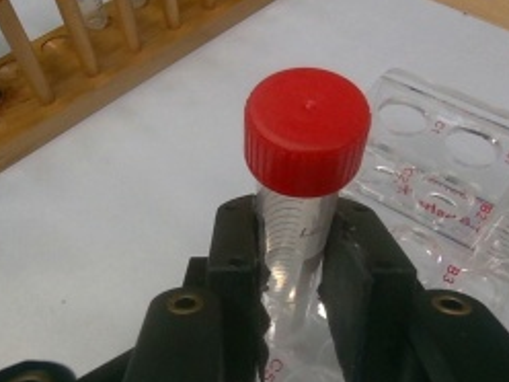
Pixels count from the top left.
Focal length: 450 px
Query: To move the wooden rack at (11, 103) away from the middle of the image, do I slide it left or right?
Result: left
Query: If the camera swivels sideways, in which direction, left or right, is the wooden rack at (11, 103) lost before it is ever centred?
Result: right
